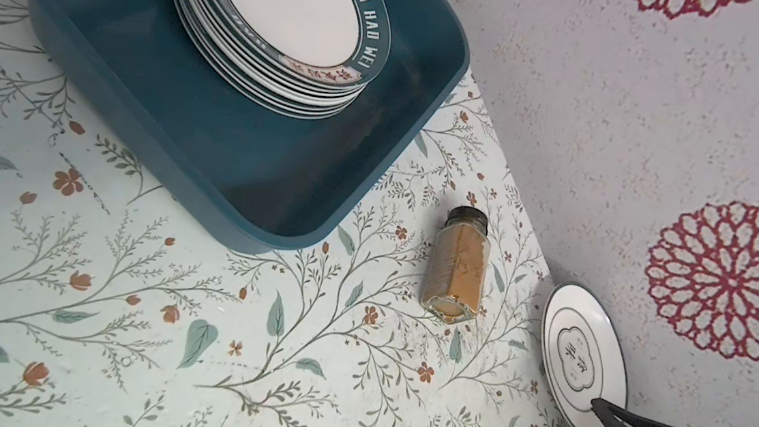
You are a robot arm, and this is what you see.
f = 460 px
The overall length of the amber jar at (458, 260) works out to 0.11 metres.
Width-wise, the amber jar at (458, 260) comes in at 0.05 metres.
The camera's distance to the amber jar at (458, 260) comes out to 0.43 metres.
